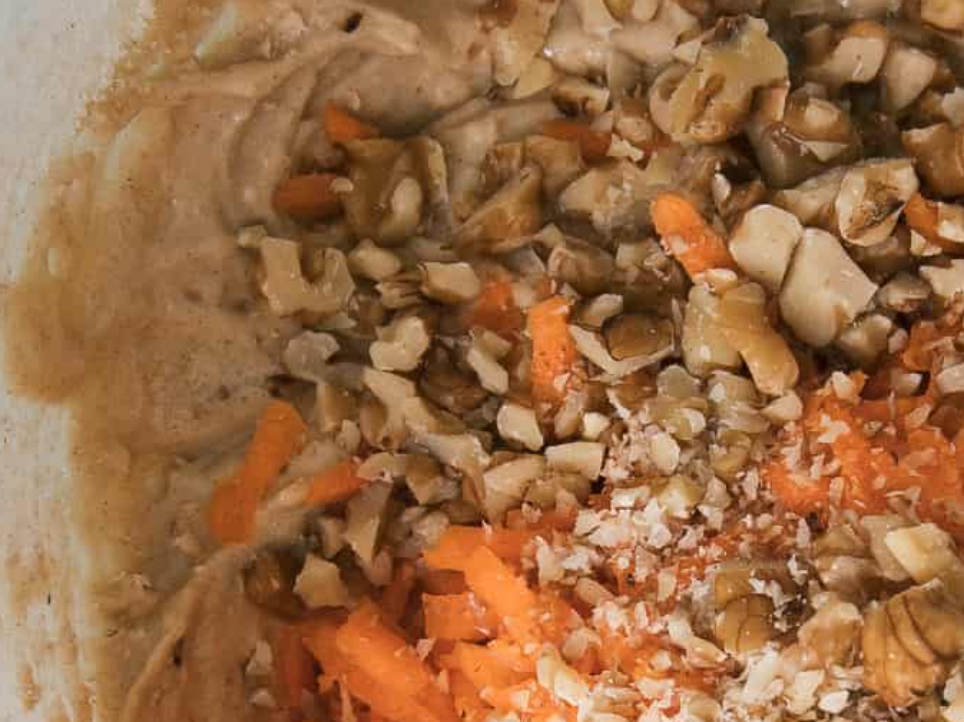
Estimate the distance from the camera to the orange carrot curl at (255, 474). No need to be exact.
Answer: 23 centimeters
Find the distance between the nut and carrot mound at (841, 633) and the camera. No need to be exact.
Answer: 22 centimeters
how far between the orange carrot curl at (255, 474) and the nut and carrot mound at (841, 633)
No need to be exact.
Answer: 6 centimeters
